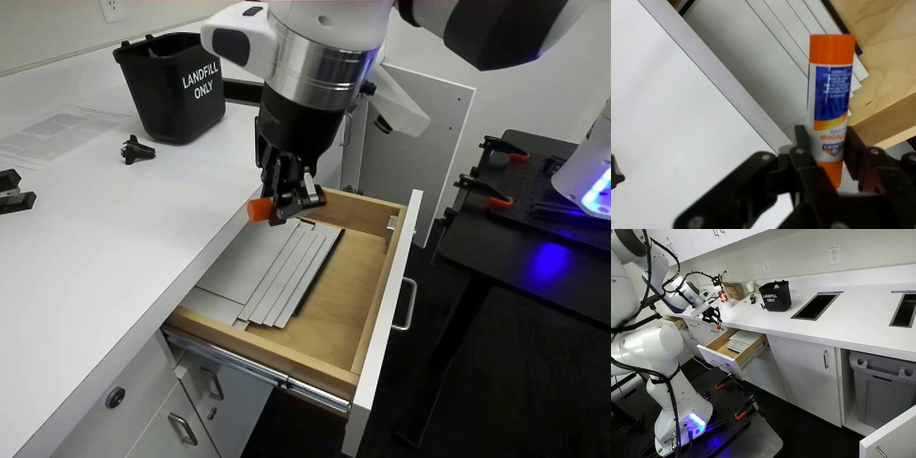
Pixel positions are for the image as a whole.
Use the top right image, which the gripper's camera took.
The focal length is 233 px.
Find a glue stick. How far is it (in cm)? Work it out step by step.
Location: (830, 95)
Edges: (806, 110), (848, 112)
Size in the image = √((848 − 806)² + (112 − 110)²) = 42 px
Physical size ≈ 2.5 cm
Distance = focal length × physical size ÷ size in the image = 233 × 2.5 ÷ 42 = 13.9 cm
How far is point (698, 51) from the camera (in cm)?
24.8
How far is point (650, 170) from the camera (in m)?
0.34
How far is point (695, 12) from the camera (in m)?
0.34
